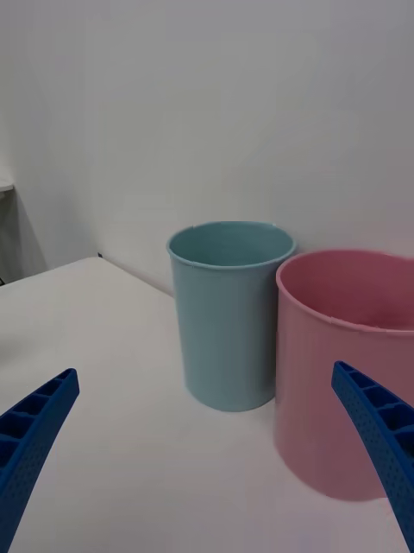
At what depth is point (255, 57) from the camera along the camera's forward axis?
16.63 inches

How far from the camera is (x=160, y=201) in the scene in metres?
0.68

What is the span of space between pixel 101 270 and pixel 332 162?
2.167 feet

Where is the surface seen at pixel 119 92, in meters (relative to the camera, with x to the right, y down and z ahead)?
(-0.165, -0.366, 0.661)

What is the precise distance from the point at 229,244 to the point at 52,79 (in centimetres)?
71.9

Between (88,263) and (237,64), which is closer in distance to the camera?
(237,64)

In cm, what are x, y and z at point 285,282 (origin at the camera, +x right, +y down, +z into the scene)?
(8.6, 0.4, 35.8)

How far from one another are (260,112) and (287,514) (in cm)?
47.0

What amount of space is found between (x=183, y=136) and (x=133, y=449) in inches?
18.79

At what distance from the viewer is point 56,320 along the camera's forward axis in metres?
0.68

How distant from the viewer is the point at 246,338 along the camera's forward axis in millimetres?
404

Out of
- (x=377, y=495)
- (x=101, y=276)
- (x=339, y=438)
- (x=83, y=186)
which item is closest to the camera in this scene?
(x=339, y=438)

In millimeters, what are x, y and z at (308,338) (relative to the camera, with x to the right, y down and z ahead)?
(91, 51, 293)

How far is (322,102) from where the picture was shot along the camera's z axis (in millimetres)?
382

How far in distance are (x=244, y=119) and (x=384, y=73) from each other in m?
0.18

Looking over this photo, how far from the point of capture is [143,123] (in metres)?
0.64

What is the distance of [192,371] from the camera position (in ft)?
1.54

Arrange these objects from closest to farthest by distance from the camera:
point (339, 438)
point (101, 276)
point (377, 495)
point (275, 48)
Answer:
point (339, 438), point (377, 495), point (275, 48), point (101, 276)

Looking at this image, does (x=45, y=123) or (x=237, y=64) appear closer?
(x=237, y=64)

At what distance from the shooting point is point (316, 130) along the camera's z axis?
39.6 centimetres

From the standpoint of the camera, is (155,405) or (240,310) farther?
(155,405)

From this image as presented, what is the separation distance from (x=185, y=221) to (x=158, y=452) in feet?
1.29

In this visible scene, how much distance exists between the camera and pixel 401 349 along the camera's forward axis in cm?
25.5
